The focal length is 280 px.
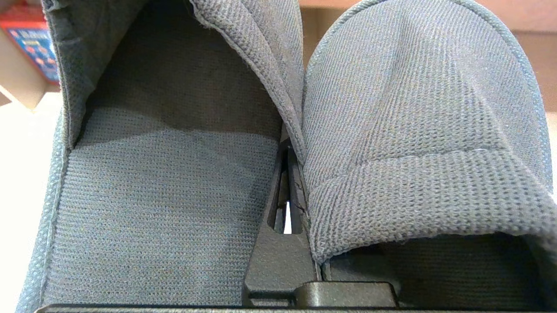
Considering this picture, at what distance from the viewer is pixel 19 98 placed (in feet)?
2.251

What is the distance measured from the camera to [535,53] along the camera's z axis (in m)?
0.952
